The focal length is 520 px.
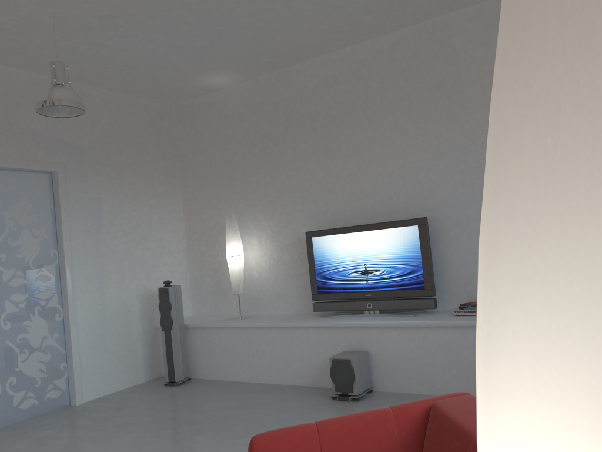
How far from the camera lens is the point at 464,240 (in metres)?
4.99

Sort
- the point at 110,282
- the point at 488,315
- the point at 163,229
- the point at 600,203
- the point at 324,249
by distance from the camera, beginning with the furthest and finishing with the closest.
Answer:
the point at 163,229 > the point at 110,282 > the point at 324,249 > the point at 488,315 > the point at 600,203

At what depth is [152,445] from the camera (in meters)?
4.00

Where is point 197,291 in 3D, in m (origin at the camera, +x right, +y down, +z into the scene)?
(-1.38, 0.86, 6.91)

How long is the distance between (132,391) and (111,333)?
68 centimetres

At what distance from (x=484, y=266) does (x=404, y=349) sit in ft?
14.9

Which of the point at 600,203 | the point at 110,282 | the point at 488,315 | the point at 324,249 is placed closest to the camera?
the point at 600,203

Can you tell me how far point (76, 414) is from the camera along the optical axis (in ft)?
16.8

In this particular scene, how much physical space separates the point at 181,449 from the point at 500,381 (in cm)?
397

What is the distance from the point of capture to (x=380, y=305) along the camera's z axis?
17.1 ft

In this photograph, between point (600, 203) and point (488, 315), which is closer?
point (600, 203)

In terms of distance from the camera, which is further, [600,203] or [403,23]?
[403,23]

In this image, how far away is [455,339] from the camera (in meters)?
4.45

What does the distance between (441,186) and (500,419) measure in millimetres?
4950

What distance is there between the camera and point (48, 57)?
5.13 meters

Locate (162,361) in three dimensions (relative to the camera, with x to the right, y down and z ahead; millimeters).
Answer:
(-1707, 1663, 6427)

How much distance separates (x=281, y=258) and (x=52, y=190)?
8.60ft

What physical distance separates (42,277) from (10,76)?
6.75 ft

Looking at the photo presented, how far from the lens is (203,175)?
22.4 feet

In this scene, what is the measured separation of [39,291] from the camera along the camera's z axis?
17.6 ft

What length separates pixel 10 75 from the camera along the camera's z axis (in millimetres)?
5249

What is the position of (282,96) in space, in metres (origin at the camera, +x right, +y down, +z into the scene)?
(-0.22, -1.51, 6.11)

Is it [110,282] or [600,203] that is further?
[110,282]
